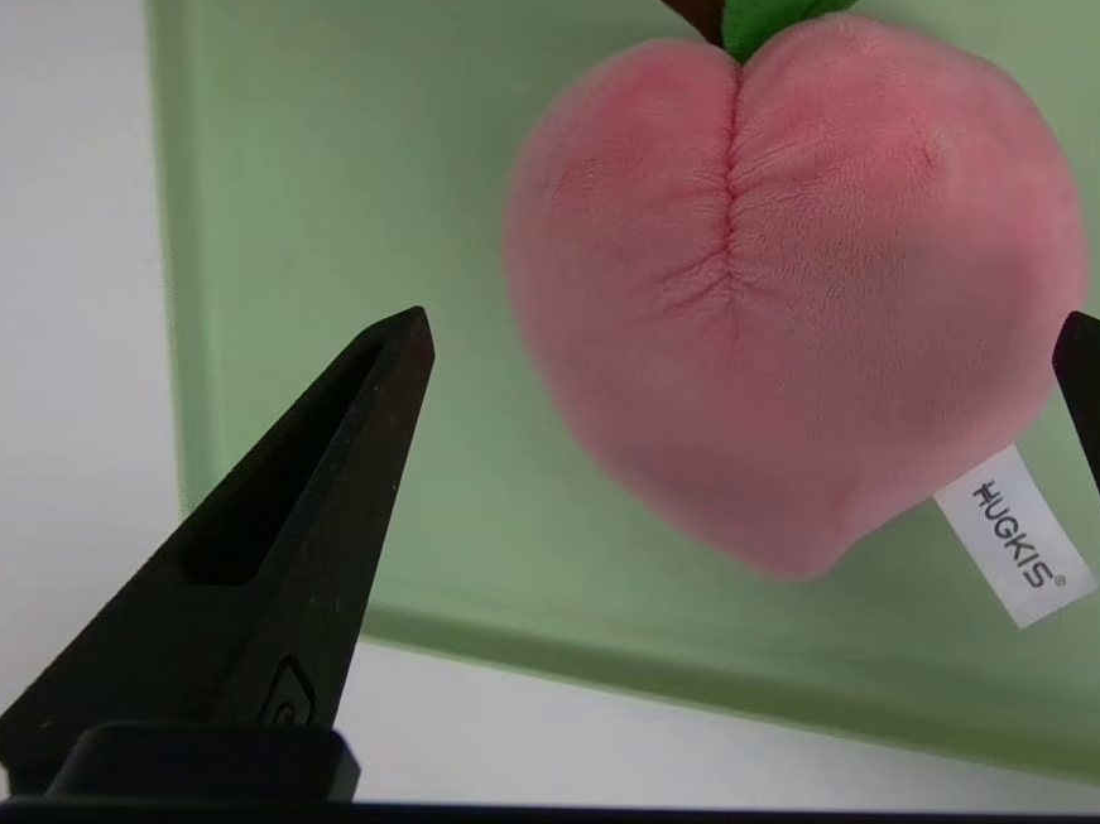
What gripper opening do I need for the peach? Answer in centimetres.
11.2 centimeters
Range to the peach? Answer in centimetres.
14.9 centimeters
